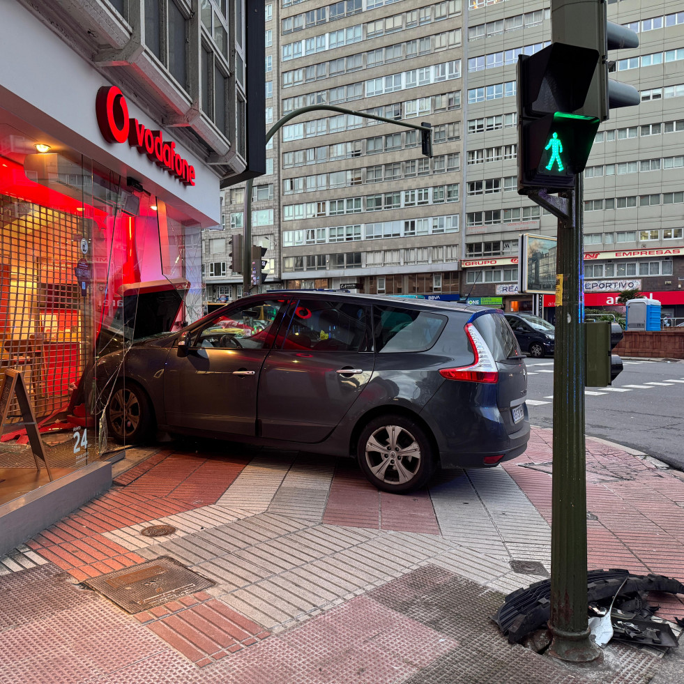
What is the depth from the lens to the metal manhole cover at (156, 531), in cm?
435.5
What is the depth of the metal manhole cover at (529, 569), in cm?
397.9
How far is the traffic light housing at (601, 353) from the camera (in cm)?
283.4
